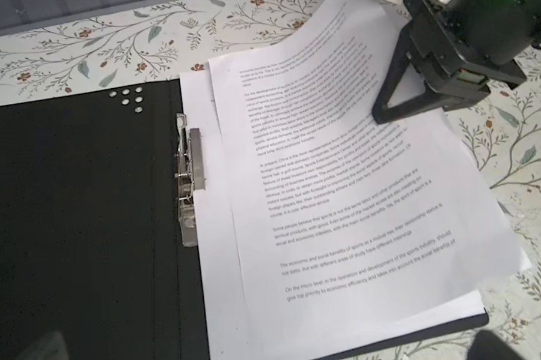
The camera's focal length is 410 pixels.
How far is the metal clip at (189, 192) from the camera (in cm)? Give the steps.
Physical size ≈ 13.3 cm
Edge pixels: (185, 116), (193, 246)
Apparent size = sqrt((193 - 185)^2 + (246 - 116)^2) = 130 px
Distance = focal length * physical size / apparent size = 410 * 13.3 / 130 = 41.9 cm
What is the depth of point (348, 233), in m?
0.353
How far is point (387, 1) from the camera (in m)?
0.359
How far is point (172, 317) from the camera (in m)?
0.315
